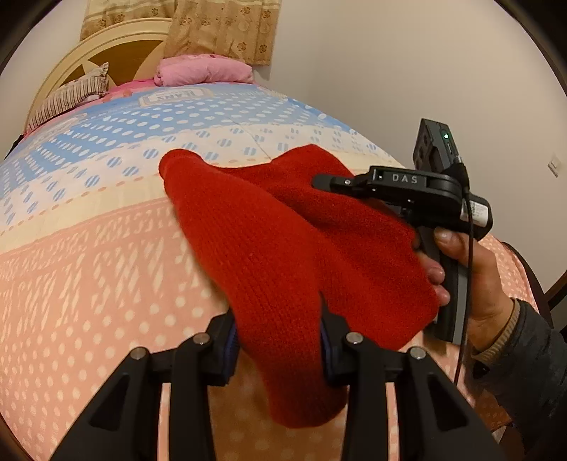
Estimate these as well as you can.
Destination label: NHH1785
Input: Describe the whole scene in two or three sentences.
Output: The scene is a bedroom with a bed covered in a blue, white and peach patterned spread, with a pink pillow and a striped pillow near the curved headboard. In the foreground, a person's hand at the right holds a black device that grips a draped red cloth. Black gripper fingers reach in from the bottom edge, and a plain pale wall and patterned curtains are behind the bed.
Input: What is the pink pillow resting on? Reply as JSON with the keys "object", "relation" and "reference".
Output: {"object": "pink pillow", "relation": "on", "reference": "bed"}
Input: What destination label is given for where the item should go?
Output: The destination label is NHH1785.
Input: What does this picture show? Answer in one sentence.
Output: A hand holds a black gripper that is lifting a piece of red fabric over a bed with a patterned cover.
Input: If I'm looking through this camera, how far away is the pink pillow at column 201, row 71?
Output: 85 cm
